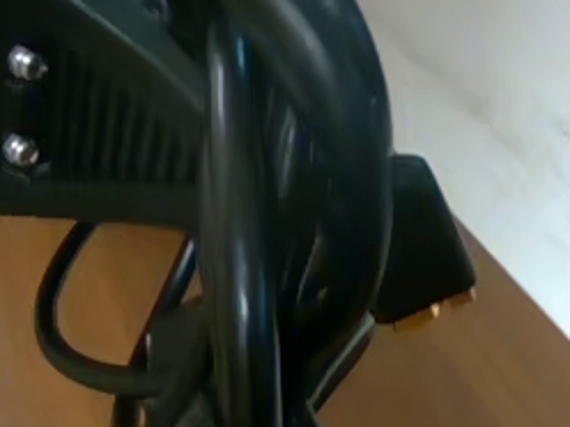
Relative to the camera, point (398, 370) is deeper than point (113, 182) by fifty-one centimetres.
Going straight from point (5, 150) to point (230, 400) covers ten centimetres.
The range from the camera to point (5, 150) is sixteen centimetres.
